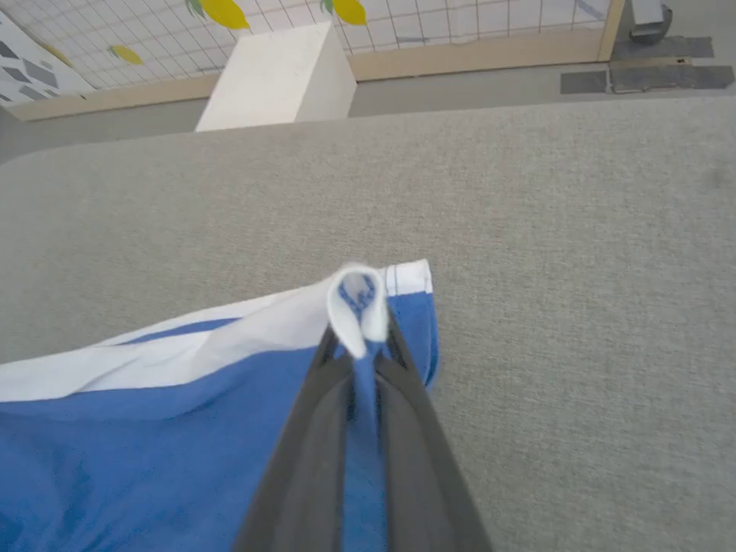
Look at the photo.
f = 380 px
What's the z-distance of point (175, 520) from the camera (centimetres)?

approx. 16.3 centimetres

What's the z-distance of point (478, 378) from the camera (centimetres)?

approx. 17.4 centimetres

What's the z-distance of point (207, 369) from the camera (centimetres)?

approx. 17.4 centimetres

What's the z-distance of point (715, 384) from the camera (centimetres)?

approx. 15.0 centimetres

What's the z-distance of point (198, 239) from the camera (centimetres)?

approx. 26.3 centimetres

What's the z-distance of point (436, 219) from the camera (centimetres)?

approx. 21.7 centimetres

